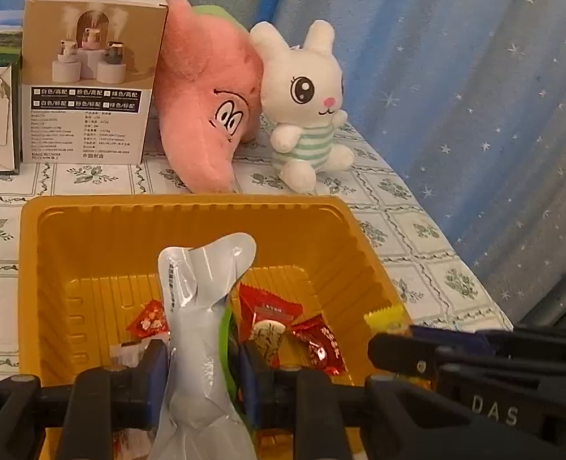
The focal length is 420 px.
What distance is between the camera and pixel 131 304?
308mm

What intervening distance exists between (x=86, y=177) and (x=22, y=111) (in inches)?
3.86

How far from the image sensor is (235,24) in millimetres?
440

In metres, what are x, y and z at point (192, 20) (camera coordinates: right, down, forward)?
(-0.083, -0.212, 0.382)

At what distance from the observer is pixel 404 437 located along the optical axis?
70 mm

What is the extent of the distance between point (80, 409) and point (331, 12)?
25.56 inches

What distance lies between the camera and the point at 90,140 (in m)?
0.400

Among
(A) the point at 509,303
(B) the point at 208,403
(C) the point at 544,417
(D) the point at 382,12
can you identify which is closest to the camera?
(C) the point at 544,417

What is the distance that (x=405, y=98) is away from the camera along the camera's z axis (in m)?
0.778

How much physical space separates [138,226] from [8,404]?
0.798ft

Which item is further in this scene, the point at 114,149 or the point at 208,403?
the point at 114,149

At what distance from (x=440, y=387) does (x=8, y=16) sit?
0.545 m

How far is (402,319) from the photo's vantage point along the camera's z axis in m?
0.226

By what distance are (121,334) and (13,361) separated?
8.4 cm

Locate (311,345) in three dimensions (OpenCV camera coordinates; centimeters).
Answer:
(2.4, 9.1, 32.8)

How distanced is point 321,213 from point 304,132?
0.132 metres

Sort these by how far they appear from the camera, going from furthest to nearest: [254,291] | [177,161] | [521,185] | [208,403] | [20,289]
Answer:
[521,185]
[177,161]
[254,291]
[20,289]
[208,403]

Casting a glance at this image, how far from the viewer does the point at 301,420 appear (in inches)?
3.06

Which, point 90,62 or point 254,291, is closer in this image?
point 254,291

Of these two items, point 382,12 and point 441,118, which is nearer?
point 382,12

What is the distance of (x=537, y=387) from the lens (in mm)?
120

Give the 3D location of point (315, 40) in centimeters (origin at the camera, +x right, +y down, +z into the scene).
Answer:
(4.6, -22.5, 47.0)

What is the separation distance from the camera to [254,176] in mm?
499
